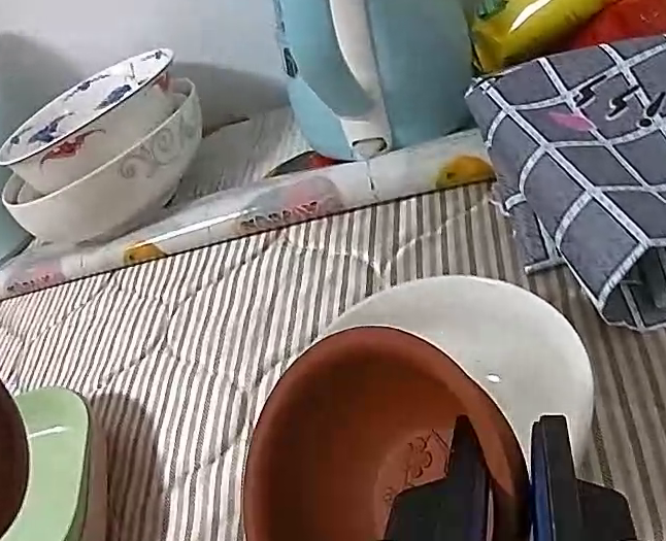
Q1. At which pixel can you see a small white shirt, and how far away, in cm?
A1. Not visible.

Q2. What's farther from the viewpoint: the surface at <25, 372> or the surface at <334, 424>?
A2. surface at <25, 372>

Q3. ok so the surface at <320, 397> and the big white bowl near <527, 345>, which one is further away from the camera in this shot
A3. big white bowl near <527, 345>

Q4. Find the terracotta bowl. Give the pixel, then the depth in cm.
A4. <363, 457>, 13.5 centimeters

Q5. Tell me the distance between the camera and the surface at <139, 280>. Use cm.
A5. 47.6

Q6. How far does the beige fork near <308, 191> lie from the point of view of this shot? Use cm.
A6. No beige fork in view.

